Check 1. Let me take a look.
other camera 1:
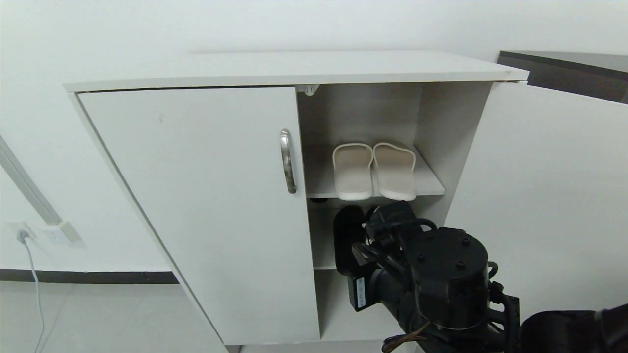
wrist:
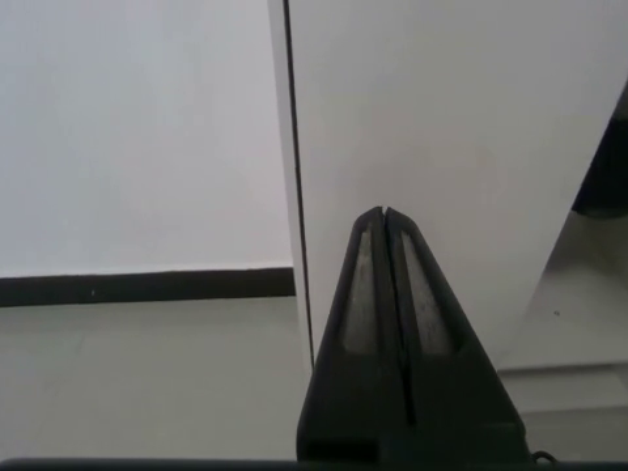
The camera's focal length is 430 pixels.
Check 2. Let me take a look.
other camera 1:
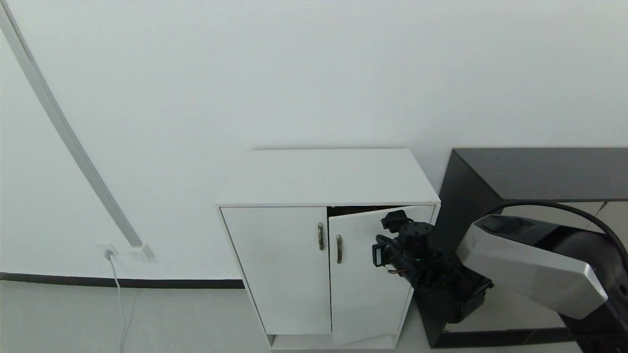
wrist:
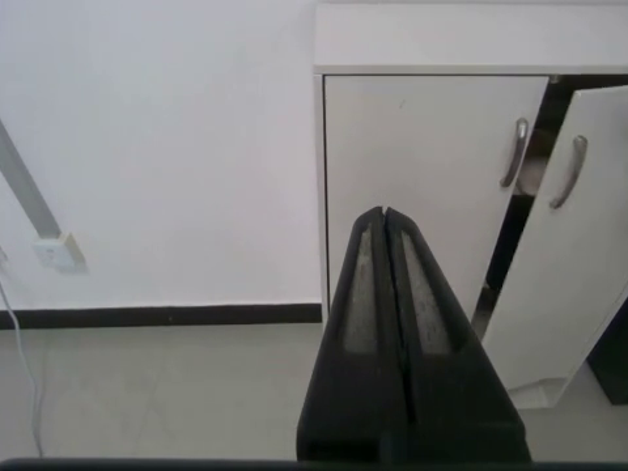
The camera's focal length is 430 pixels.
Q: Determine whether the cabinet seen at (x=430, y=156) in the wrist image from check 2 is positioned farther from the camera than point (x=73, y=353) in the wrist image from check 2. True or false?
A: false
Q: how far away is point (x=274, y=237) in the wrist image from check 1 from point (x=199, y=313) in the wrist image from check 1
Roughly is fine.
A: 7 in
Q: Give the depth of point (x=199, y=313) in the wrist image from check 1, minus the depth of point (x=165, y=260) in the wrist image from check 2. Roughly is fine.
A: -8 in
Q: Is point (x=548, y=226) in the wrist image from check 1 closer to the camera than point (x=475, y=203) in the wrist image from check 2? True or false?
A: true
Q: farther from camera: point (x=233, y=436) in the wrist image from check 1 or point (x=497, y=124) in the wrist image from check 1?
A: point (x=233, y=436) in the wrist image from check 1
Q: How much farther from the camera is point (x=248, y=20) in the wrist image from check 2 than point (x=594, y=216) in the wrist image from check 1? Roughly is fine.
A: 9 in
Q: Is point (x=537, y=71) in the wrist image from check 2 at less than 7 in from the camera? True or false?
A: false
